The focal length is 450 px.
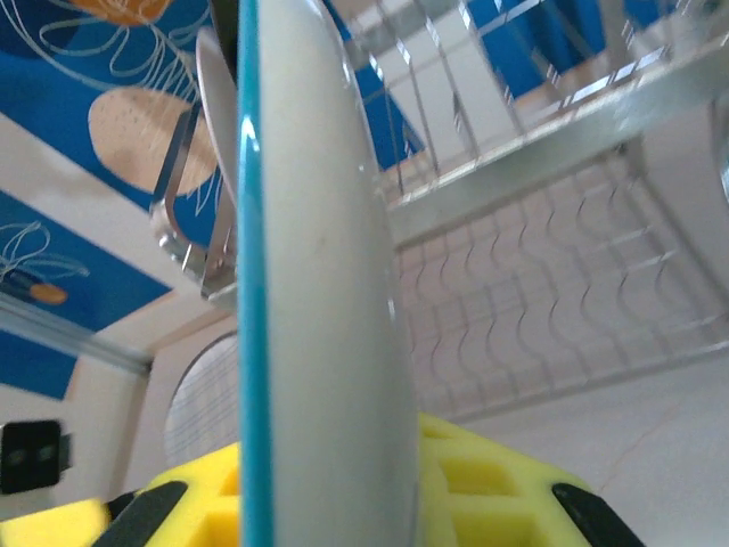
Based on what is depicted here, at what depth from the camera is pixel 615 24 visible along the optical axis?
426 millimetres

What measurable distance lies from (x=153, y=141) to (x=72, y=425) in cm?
61.5

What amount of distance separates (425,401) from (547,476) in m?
0.51

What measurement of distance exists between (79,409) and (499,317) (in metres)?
0.84

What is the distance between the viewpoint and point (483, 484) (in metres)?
0.07

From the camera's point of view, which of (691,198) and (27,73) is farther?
(27,73)

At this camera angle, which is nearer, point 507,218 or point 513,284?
point 513,284

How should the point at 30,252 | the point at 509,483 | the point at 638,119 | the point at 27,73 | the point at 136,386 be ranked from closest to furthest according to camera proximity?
the point at 509,483 < the point at 638,119 < the point at 27,73 < the point at 30,252 < the point at 136,386

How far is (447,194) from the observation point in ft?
0.85

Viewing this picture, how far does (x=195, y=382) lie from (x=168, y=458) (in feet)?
0.44

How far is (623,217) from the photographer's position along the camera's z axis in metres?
0.53

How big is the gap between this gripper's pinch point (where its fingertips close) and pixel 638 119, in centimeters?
22.5

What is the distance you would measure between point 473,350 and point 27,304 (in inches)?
32.92

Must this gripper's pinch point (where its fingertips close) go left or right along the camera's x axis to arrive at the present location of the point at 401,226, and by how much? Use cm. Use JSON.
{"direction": "right", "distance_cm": 2.3}

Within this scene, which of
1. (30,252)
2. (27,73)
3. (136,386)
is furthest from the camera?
(136,386)

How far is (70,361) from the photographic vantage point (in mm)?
914

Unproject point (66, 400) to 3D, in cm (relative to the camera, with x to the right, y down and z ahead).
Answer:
(-58.5, 25.1, 87.7)

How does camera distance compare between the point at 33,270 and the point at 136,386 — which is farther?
the point at 136,386

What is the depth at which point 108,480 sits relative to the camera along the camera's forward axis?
0.89 metres

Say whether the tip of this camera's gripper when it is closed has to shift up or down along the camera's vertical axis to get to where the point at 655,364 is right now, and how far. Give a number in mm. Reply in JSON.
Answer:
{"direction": "down", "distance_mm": 56}

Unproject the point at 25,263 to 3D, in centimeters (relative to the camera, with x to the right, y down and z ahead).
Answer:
(-58.2, -1.7, 76.6)

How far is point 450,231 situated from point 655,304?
11.15 inches

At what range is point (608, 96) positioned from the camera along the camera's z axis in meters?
0.22

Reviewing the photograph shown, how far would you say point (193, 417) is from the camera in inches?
30.63

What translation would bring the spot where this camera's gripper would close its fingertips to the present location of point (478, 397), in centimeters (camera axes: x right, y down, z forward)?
(13.4, 11.0, 42.5)

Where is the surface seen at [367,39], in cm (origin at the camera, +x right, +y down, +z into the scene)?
(0.5, -22.4, 42.6)

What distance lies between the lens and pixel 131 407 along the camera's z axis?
0.99 meters
